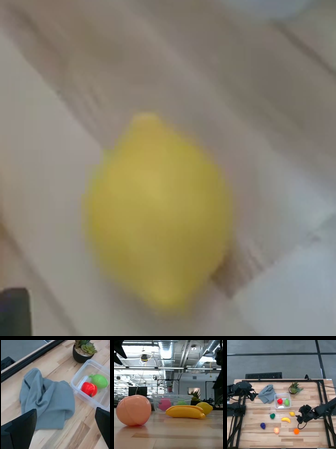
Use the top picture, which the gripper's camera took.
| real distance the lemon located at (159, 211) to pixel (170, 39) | 9 centimeters |
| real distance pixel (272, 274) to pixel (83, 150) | 8 centimeters |
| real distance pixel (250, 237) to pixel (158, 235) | 5 centimeters |
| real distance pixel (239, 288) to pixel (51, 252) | 6 centimeters |
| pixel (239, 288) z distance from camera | 19 centimeters |
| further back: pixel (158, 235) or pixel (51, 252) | pixel (51, 252) |
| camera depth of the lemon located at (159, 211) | 16 centimeters |
